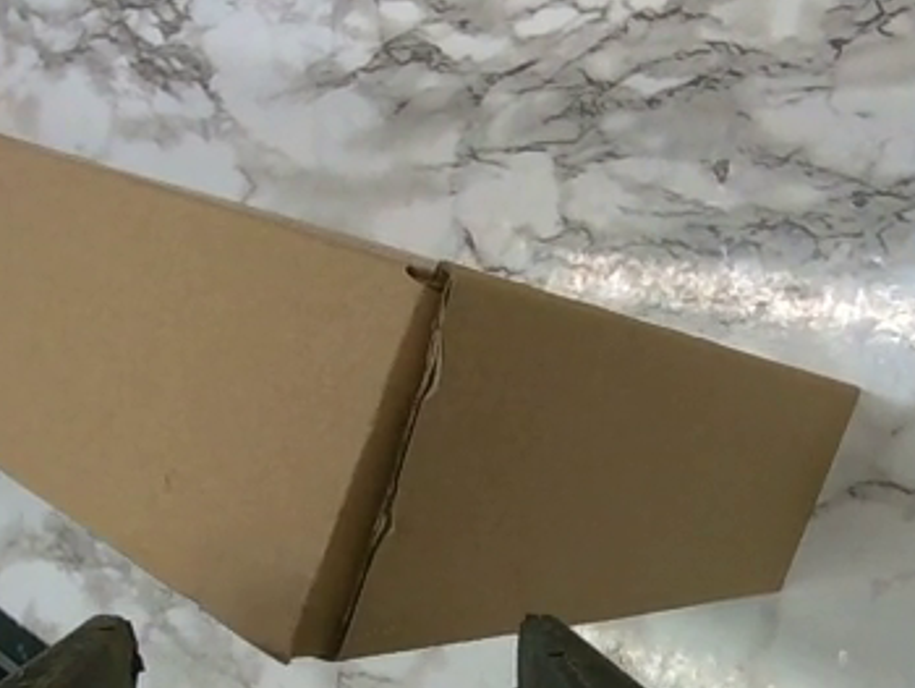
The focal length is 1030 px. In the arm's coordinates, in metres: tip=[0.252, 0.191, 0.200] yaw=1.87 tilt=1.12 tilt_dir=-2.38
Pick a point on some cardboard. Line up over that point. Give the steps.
Cardboard: pixel (367, 448)
Where the gripper would land: (345, 633)
Error right in the picture ≈ 0.008 m
Error up in the picture ≈ 0.027 m
Picture right, in the arm's axes = (cos(yaw), sin(yaw)) = (cos(1.87), sin(1.87)) = (-0.295, 0.956)
Picture up, in the arm's axes = (-sin(yaw), cos(yaw)) = (-0.956, -0.295)
Move = error right × picture right + error up × picture up = 0.008 × (-0.295, 0.956) + 0.027 × (-0.956, -0.295) = (-0.028, 0.000) m
Goal = tip + move = (0.252, 0.191) + (-0.028, 0.000) = (0.224, 0.191) m
Length of the move = √((-0.028)² + 0.000²) = 0.028 m
Lined up before the move (within 0.02 m)? 0.028 ≥ 0.02, so no
